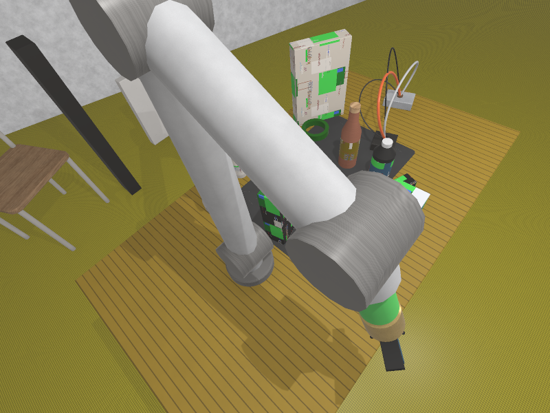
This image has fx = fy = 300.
measured depth of the bottle located at <350, 138>: 35.3 inches
point <163, 161> compared to the box located at <320, 75>, nearer: The box located at <320, 75>
point <342, 113> camera distance: 45.9 inches
range to point <144, 230>: 37.0 inches
point <36, 192> rearward offset from point <329, 202>: 50.7 inches
point <326, 98> distance to camera: 42.8 inches
